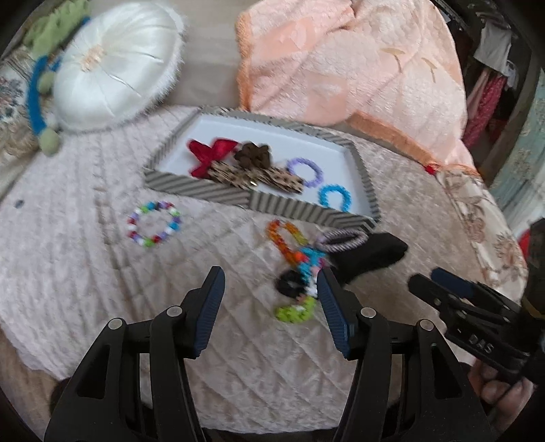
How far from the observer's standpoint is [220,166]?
0.874 ft

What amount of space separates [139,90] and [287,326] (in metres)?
0.496

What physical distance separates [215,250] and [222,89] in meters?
0.461

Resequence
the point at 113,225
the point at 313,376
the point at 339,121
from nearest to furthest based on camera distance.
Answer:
the point at 313,376 < the point at 113,225 < the point at 339,121

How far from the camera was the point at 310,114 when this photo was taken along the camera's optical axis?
0.474m

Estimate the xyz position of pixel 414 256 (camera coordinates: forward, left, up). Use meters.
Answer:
(0.281, -0.234, -0.054)

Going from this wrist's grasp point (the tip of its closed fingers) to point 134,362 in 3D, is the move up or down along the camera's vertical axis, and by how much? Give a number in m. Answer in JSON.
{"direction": "down", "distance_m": 0.018}

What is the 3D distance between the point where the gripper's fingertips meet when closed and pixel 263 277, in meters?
0.087

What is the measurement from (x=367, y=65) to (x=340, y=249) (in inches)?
19.16

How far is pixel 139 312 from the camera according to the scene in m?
0.160

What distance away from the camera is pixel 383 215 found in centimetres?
33.0

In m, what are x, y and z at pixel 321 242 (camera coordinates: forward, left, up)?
(0.252, -0.063, -0.023)

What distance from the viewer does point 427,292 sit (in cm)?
13.0

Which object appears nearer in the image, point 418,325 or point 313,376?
point 418,325

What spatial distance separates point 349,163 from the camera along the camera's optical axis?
1.286 ft

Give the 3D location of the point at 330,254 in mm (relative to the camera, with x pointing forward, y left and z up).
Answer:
(241, -72, -37)

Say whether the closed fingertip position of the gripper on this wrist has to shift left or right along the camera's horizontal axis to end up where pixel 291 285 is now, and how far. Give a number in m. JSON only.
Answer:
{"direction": "right", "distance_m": 0.022}

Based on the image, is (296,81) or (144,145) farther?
(296,81)

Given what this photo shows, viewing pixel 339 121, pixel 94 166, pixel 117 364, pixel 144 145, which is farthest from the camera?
pixel 339 121

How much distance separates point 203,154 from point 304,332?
26.0 centimetres

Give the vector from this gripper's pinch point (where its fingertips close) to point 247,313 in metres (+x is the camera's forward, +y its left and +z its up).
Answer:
(0.055, 0.021, -0.051)

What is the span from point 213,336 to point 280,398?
0.088m

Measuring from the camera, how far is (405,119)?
45.7 cm

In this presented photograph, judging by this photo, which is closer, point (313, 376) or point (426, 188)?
point (313, 376)

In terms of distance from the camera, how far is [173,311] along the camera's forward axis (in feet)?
0.240

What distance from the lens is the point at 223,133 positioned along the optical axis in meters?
0.375

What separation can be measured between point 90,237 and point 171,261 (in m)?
0.120
